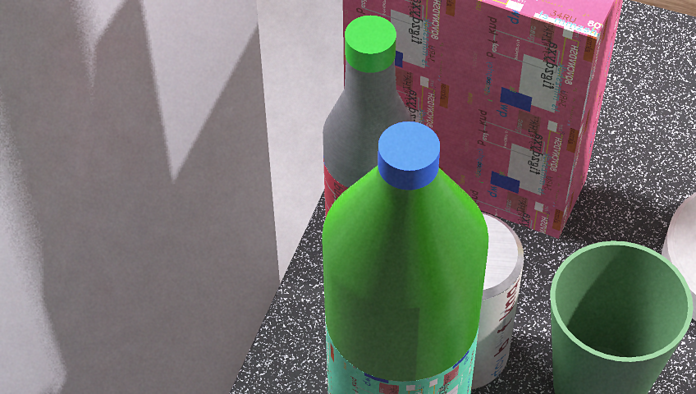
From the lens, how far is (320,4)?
2.060m

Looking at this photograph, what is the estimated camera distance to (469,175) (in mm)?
1052

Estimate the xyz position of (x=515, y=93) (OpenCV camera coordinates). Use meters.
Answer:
(0.108, -0.067, 0.962)

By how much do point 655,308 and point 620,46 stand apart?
0.290 metres

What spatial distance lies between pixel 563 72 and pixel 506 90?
1.94 inches

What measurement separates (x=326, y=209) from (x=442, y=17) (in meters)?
0.157

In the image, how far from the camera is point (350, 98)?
90.3 centimetres

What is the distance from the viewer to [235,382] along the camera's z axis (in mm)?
999

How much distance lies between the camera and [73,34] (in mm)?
1018

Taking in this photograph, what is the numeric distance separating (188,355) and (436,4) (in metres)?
0.670

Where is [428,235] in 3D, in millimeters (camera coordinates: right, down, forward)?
(40, 19, 743)

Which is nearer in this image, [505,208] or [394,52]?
[394,52]

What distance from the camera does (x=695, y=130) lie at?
112.1 cm

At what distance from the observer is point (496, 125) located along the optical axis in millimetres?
996

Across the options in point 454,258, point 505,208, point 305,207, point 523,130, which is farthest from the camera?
point 305,207

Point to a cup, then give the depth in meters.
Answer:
[615, 318], 0.984 meters

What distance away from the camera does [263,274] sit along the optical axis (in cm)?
169.8

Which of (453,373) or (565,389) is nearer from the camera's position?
(453,373)
